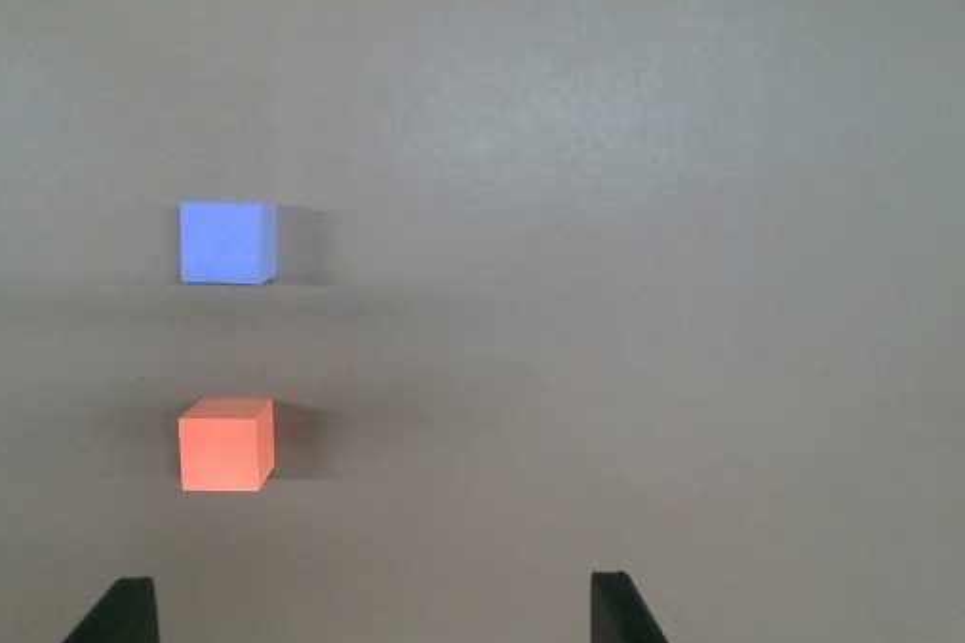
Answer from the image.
Should someone who says the small bright orange-red matte cube near 225,434 appears right of the gripper in the wrist camera view be corrected?
yes
Which way should the blue block near 231,244 slide to get farther from the centre of the photo, right or left?
left
Measured horizontally, which side edge of the photo is a longer distance from the blue block near 231,244: left or right?
right
